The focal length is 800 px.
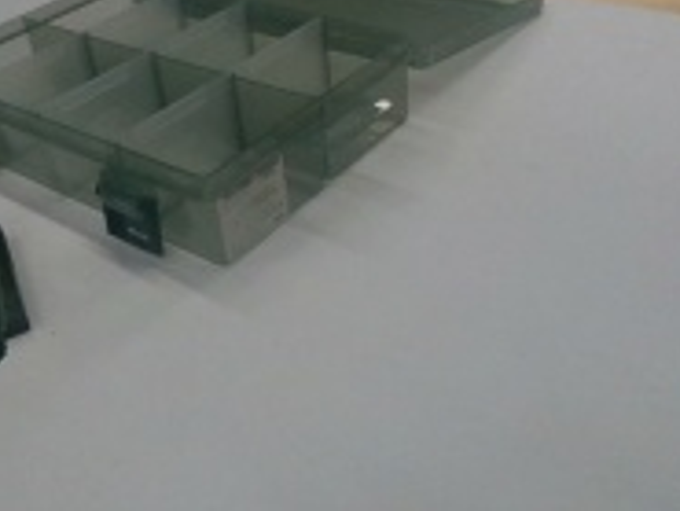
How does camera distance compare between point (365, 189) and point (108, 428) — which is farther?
point (365, 189)

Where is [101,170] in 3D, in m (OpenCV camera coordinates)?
(-0.090, -0.032, 0.299)

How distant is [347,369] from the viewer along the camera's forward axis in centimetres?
24.8

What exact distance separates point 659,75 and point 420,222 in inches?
6.31

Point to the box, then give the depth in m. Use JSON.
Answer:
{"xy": [185, 101], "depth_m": 0.311}

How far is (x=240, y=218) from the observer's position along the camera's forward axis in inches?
11.25

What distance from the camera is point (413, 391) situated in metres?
0.238

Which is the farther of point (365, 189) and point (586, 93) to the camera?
point (586, 93)

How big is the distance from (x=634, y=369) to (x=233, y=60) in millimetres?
249

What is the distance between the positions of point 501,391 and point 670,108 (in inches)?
7.31

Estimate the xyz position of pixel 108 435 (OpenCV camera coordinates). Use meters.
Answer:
(-0.068, 0.052, 0.236)

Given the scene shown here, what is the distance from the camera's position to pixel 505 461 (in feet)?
0.707

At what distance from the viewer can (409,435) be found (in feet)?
0.739

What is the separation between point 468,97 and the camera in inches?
14.86

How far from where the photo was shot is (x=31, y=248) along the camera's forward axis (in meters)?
0.312

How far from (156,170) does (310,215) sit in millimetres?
66

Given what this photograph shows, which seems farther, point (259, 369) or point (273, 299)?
point (273, 299)

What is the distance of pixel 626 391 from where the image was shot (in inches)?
9.03
